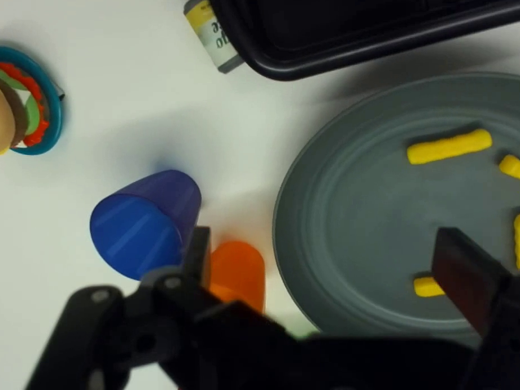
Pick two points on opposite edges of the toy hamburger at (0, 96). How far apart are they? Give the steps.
True span ≈ 9.2 cm
Opposite edges: (0, 47), (0, 153)
Span in pixels = 153 − 47 = 106 px
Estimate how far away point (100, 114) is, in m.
0.37
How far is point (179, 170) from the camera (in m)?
0.37
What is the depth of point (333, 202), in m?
0.34
